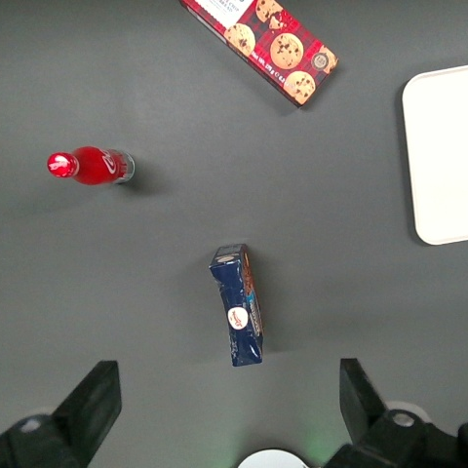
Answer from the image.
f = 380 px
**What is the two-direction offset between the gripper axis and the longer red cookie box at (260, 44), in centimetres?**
2.3 centimetres to the right / 24.8 centimetres up

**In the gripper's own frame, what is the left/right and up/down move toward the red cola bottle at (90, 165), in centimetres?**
16.8 centimetres to the left / 9.0 centimetres up

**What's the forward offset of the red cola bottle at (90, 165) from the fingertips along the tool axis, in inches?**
approx. 10.8 inches

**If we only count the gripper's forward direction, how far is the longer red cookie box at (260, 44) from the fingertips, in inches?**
approx. 14.7 inches

